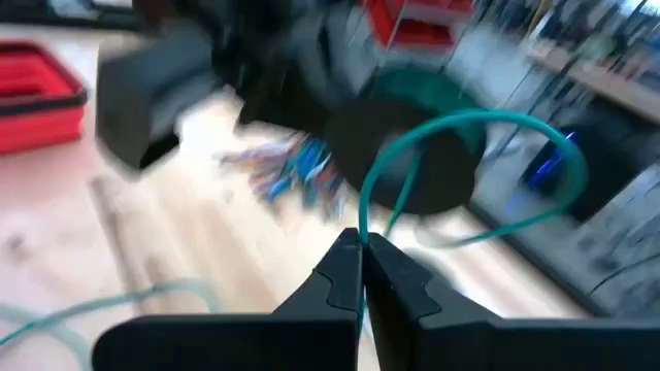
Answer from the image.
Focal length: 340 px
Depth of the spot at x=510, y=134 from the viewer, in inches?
roughly 101.7 inches
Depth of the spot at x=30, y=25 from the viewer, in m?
roughly 0.445 meters
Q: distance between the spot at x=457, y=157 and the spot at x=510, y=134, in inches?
roughly 110.9 inches
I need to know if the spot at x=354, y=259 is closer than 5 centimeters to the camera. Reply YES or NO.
NO
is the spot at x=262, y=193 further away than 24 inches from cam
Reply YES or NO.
NO
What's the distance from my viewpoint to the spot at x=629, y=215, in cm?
roughly 214.4 centimeters
